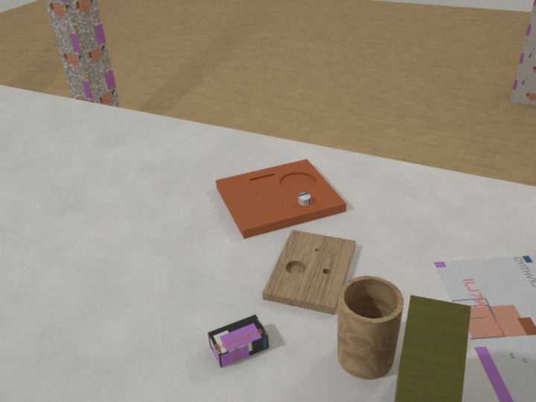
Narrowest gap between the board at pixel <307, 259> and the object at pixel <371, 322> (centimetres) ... 3.2
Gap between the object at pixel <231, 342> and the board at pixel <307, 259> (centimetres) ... 4.1
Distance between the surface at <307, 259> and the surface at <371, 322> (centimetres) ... 18.4
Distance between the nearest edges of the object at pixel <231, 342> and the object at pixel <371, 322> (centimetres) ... 6.9
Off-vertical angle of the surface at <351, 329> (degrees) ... 0
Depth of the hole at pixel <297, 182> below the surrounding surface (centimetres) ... 0.3
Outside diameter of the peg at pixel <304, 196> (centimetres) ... 1.7
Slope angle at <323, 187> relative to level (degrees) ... 0
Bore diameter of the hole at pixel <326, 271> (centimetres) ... 1.0
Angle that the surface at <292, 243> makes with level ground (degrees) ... 0
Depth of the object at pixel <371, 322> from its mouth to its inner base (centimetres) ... 7.4
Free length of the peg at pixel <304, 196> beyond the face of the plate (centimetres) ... 1.0
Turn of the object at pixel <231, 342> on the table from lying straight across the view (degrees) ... 25
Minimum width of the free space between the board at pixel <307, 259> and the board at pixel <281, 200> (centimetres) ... 2.0
